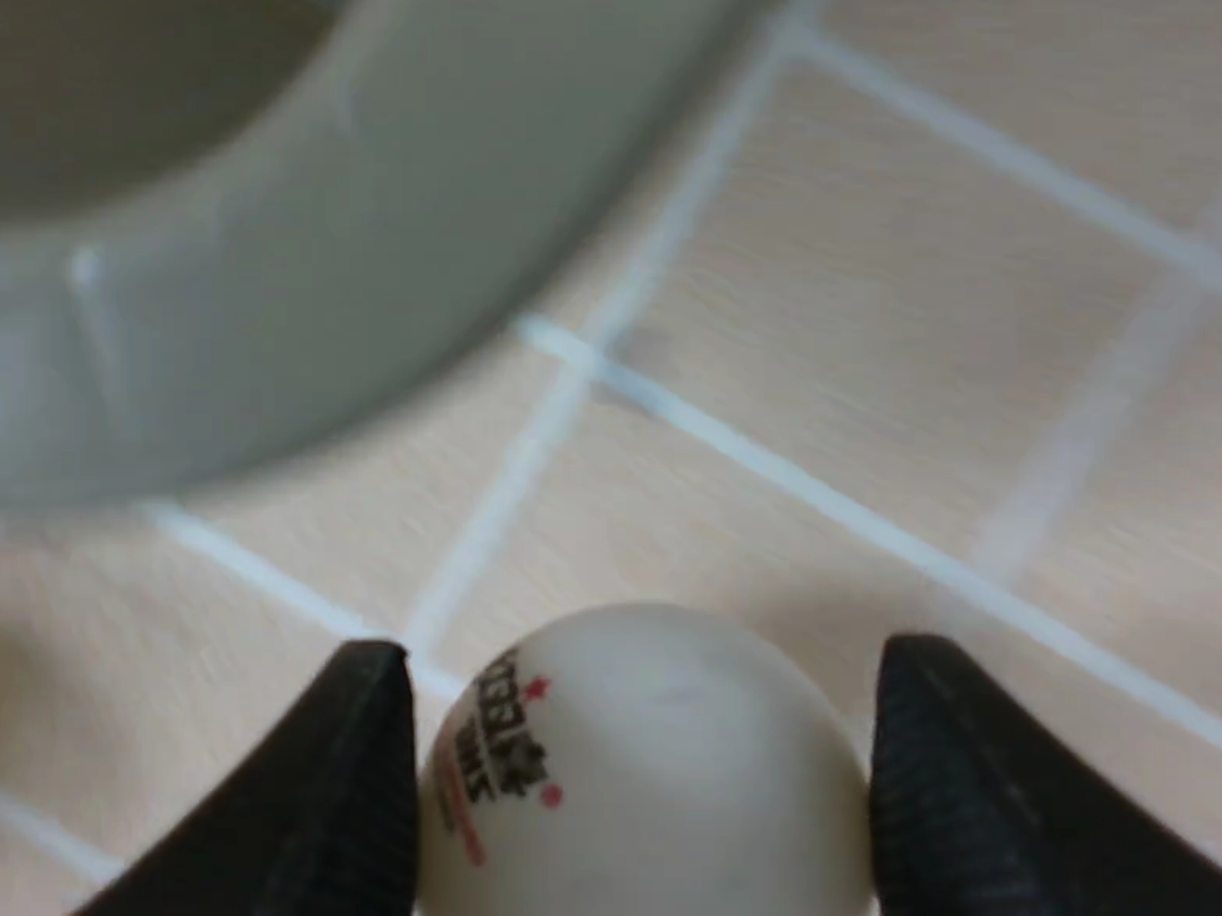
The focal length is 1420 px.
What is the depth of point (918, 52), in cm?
14.2
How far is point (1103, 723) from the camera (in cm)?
14.5
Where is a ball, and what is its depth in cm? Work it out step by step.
Location: (643, 769)
Endpoints: (427, 759), (858, 759)
Apparent size = 858 - 427 = 431 px
Actual size ≈ 3.4 cm
Distance from the camera = focal length * actual size / apparent size = 1420 * 3.4 / 431 = 11.2 cm
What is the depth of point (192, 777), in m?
0.157
